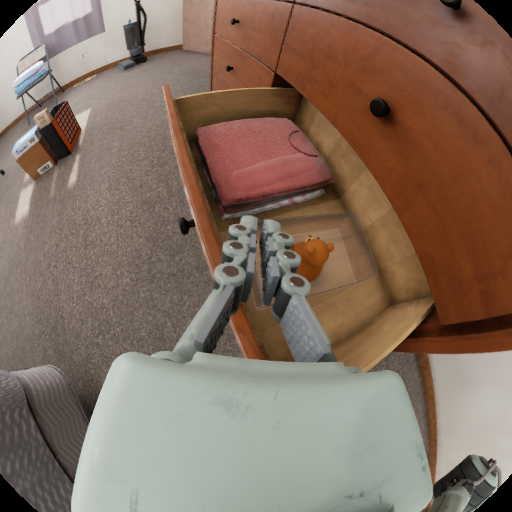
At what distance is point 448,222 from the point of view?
17.8cm

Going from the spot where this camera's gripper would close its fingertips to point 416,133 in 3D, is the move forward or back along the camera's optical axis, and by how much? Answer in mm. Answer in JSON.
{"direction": "forward", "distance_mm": 24}

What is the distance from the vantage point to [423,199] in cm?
20.7

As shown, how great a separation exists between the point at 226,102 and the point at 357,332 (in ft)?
2.100

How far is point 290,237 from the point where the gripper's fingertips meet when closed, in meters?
0.025

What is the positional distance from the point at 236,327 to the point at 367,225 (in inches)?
16.71

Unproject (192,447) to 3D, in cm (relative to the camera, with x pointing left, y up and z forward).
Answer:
(1.1, -3.4, 2.3)

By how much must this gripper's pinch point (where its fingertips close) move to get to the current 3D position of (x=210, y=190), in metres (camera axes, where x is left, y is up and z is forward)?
(0.110, 0.144, 0.306)

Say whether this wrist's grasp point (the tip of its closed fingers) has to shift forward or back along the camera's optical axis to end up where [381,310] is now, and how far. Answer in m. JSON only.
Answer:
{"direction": "forward", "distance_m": 0.277}

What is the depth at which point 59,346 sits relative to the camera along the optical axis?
1.640 feet

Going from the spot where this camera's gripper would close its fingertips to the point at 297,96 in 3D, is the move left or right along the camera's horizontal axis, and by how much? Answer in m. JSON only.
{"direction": "right", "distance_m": 0.119}

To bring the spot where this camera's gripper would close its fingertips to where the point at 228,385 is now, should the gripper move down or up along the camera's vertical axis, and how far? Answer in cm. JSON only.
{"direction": "down", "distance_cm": 3.9}

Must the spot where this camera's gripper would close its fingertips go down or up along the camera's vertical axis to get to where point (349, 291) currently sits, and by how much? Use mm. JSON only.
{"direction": "down", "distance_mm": 93}

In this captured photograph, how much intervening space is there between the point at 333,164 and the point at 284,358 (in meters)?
0.492

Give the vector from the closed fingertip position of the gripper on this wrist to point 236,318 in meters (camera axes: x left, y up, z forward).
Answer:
(0.021, -0.072, 0.040)

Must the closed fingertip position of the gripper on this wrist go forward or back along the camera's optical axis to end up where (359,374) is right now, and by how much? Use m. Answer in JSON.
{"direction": "back", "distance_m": 0.104}

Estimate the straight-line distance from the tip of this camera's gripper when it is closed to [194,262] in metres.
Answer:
0.607

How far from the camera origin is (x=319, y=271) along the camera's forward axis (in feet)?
1.183

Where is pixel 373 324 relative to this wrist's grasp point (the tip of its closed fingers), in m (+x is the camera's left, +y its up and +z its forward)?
(-0.261, -0.165, 0.234)

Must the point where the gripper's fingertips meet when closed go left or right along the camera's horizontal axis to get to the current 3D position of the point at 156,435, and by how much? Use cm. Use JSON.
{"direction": "left", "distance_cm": 2.0}
